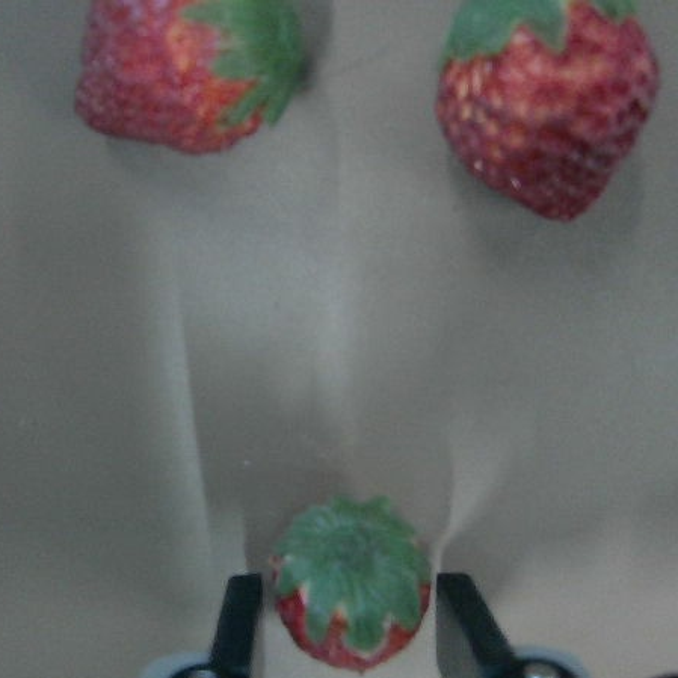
Left or right of the claw is the strawberry at (550, 82)?
A: right B: left
A

